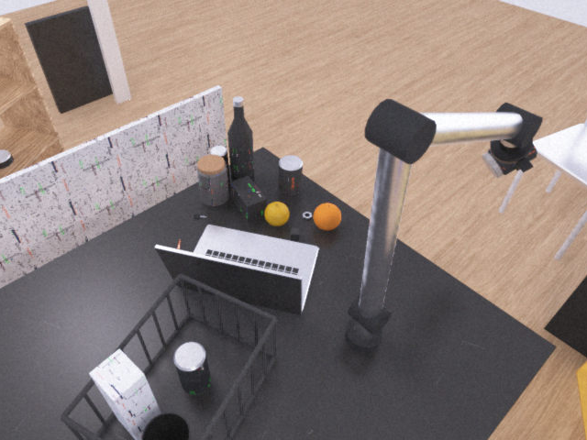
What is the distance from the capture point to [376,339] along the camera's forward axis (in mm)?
1070

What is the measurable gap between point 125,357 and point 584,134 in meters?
2.48

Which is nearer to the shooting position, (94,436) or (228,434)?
(94,436)

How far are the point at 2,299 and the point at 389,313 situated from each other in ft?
3.19

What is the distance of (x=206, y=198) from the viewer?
138.4cm

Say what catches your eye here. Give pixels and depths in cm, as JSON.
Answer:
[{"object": "jar", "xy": [213, 180], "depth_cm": 132.7}, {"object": "box", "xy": [126, 392], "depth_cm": 78.0}, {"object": "can", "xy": [290, 175], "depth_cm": 139.1}]

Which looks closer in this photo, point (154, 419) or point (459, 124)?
point (459, 124)

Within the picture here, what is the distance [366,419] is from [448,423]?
171 millimetres

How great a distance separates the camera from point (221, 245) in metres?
1.28

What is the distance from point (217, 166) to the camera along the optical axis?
52.15 inches

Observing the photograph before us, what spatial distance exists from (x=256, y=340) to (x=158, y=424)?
10.89 inches

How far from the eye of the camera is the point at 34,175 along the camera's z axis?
132.1 cm

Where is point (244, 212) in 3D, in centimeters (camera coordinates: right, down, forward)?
(-14.8, -2.3, 136.5)

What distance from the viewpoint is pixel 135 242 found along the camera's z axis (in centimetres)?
129.6

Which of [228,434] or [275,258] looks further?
[275,258]

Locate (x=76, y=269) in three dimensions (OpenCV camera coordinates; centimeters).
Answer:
(-59.4, 13.7, 121.9)

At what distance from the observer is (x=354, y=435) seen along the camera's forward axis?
95.2 centimetres

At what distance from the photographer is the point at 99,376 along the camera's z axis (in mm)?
791
